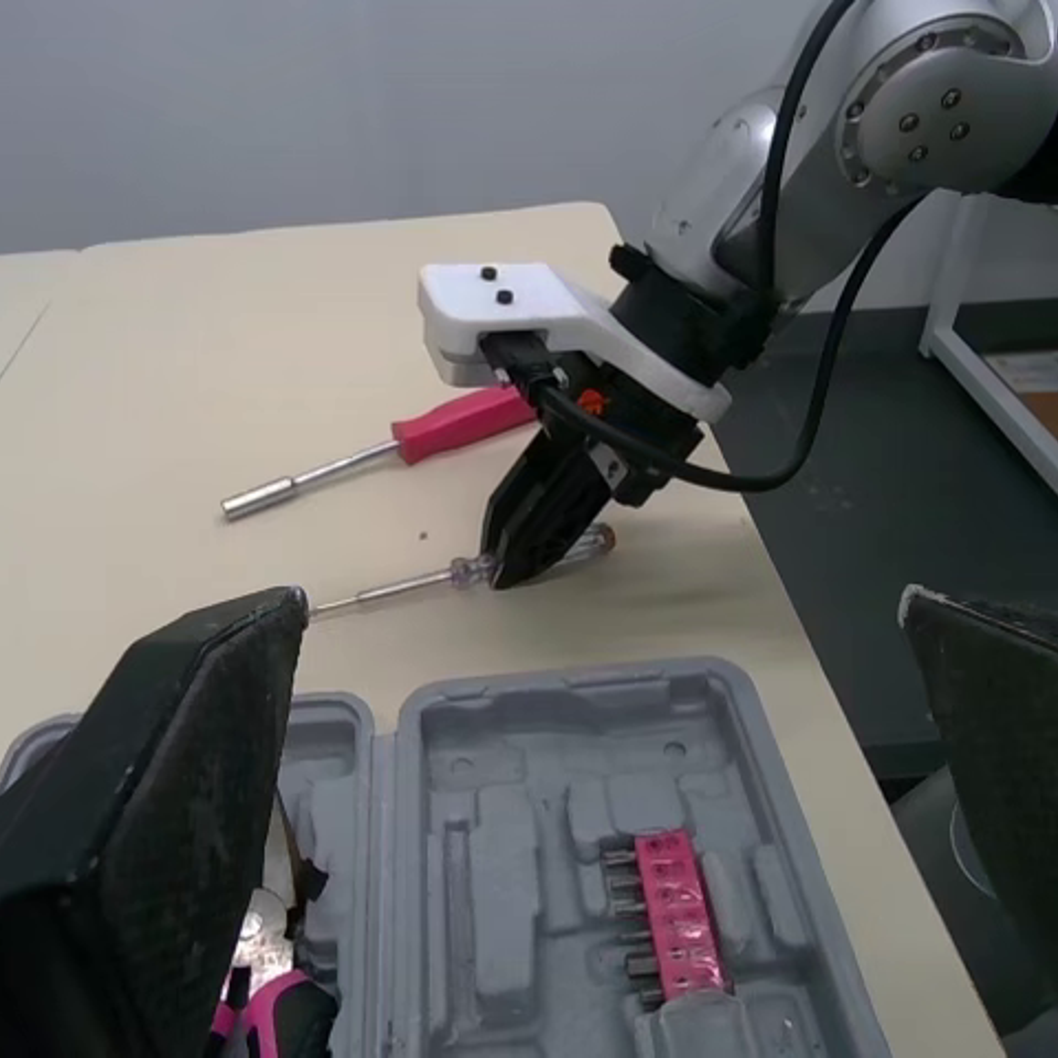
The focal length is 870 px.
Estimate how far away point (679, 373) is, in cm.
29.3
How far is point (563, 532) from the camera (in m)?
0.337
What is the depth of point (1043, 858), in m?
0.075
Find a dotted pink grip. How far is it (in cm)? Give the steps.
Location: (677, 913)
Endpoints: (663, 831), (695, 991)
Size in the image = sqrt((695 - 663)**2 + (991 - 831)**2) = 163 px
True size ~ 4.3 cm
Distance = focal length * true size / size in the image = 870 * 4.3 / 163 = 23.0 cm
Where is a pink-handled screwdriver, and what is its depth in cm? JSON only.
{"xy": [481, 413], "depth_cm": 42.2}
